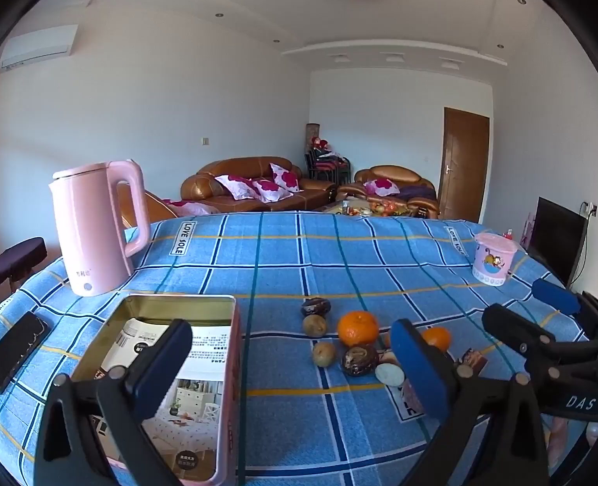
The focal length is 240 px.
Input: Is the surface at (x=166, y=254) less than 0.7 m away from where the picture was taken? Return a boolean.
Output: True
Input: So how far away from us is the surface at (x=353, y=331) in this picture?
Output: 0.23 m.
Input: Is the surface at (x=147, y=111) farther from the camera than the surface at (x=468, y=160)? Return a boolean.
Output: False
